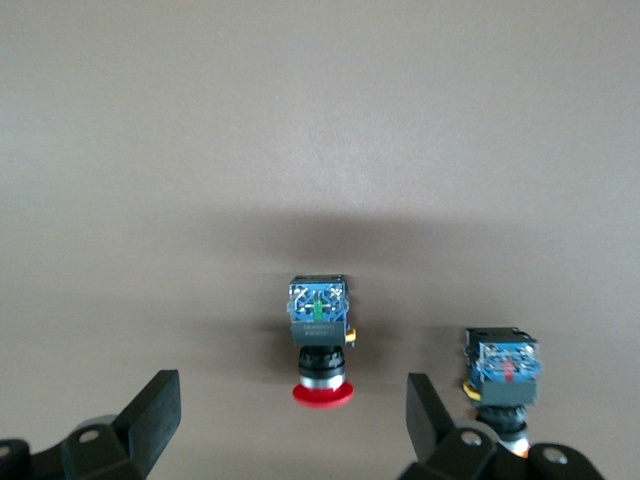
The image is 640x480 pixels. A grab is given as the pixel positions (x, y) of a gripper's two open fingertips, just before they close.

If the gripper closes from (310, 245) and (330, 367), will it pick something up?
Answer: No

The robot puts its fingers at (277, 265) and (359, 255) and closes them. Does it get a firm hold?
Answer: No

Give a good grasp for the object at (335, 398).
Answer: [[280, 334], [362, 333]]

